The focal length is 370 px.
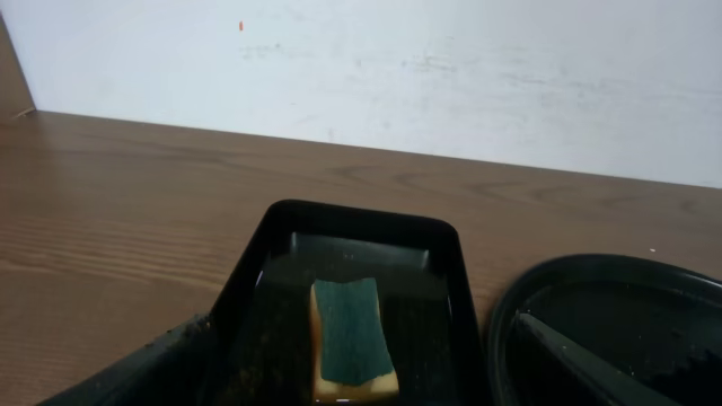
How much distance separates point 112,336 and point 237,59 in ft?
1.30

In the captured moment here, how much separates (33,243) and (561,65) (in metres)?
0.66

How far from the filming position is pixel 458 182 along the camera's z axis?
53.2 centimetres

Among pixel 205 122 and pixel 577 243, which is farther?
pixel 205 122

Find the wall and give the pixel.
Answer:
(451,68)

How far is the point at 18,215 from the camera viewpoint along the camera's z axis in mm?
362

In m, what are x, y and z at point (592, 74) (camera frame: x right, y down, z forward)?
(0.334, -0.188, 0.530)

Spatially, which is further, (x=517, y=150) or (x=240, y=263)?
(x=517, y=150)

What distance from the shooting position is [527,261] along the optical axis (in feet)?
1.29

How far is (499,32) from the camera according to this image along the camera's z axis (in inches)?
19.61

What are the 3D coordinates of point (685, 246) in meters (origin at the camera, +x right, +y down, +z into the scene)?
(0.401, 0.053, 0.452)

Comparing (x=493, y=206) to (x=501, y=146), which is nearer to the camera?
(x=493, y=206)

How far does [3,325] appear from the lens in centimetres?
26.0

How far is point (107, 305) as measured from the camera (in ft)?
0.93

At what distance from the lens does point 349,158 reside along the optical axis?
55.6cm

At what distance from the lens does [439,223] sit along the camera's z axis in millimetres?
355

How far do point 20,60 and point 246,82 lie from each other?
333 mm

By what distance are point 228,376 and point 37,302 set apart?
0.17 m
